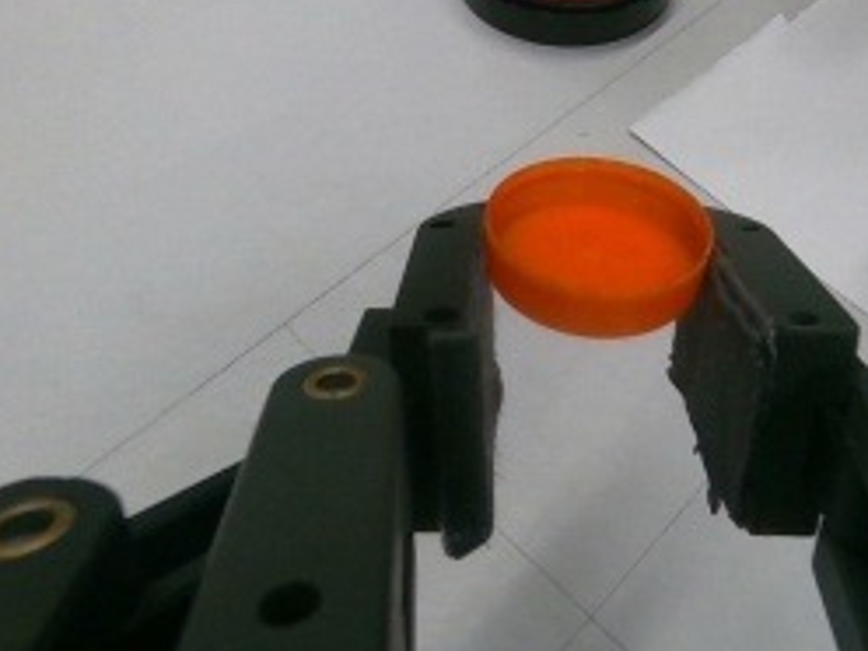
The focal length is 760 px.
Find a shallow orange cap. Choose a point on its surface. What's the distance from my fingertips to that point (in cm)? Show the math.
Where the fingertips would meet: pixel (569, 310), depth: about 10.8 cm
Shallow orange cap: pixel (600, 236), depth: about 8.6 cm
Forward = object depth - fingertip depth = 8.6 - 10.8 = -2.2 cm
Right of the fingertips: about 0.3 cm
Down from the fingertips: about -0.7 cm
Distance = sqrt(forward^2 + right^2 + down^2) = sqrt((-2.2)^2 + 0.3^2 + (-0.7)^2) = 2.3 cm
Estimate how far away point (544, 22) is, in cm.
22.0
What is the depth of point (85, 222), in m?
0.184
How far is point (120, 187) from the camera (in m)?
0.191
